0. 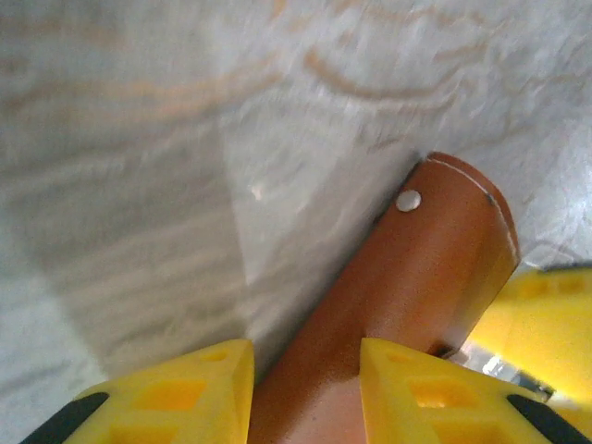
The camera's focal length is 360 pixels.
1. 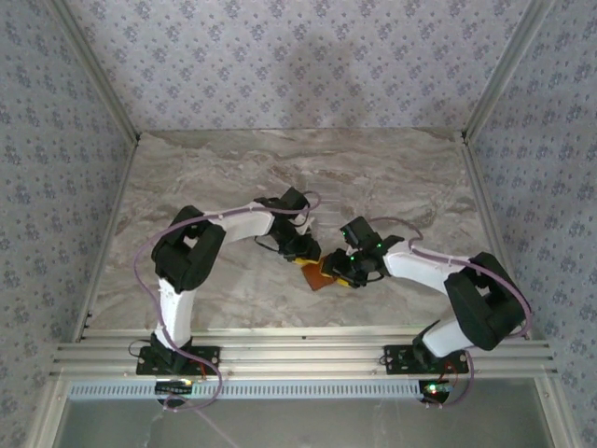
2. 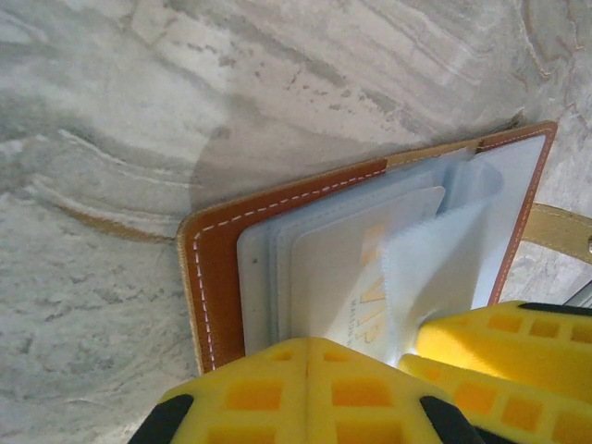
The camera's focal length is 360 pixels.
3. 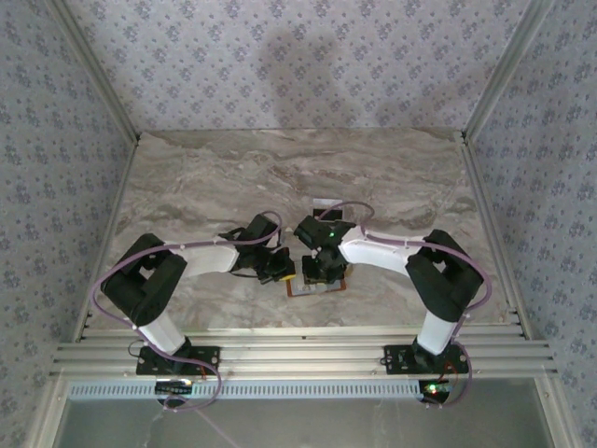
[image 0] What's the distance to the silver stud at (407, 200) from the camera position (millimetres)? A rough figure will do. Depth: 98 millimetres.
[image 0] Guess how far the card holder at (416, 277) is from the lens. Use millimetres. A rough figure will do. 95 millimetres, roughly.
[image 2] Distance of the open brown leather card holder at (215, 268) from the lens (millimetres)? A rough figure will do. Depth: 74 millimetres.
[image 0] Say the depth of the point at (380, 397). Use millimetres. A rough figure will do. I'd estimate 70 millimetres.
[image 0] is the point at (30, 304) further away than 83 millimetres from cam no
